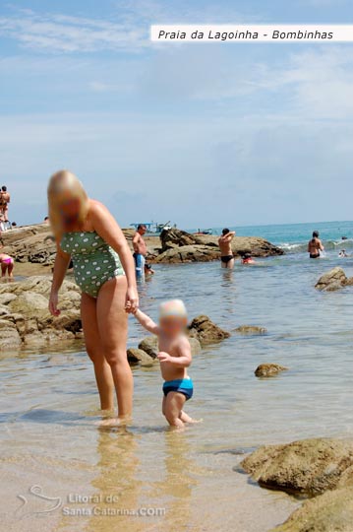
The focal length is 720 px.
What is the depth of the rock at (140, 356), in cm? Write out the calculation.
Endpoints: (127, 357), (154, 359)
Actual size ≈ 30.1 cm
Size in the image = √((154 − 127)² + (359 − 357)²) = 27 px
Distance from the camera = focal length × actual size / size in the image = 720 × 30.1 / 27 = 802.7 cm
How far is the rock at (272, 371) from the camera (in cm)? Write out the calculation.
Endpoints: (254, 370), (286, 370)
Actual size ≈ 30.5 cm
Size in the image = 286 − 254 = 32 px
Distance from the camera = focal length × actual size / size in the image = 720 × 30.5 / 32 = 686.2 cm
